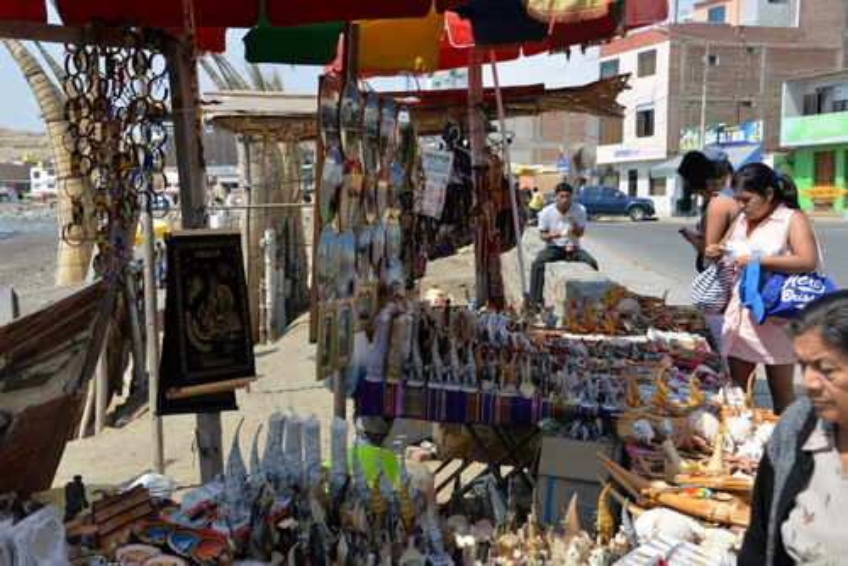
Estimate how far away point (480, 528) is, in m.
3.213
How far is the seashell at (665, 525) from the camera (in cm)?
275.9
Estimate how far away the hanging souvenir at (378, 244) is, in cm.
430.9
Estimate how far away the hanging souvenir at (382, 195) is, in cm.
436.7
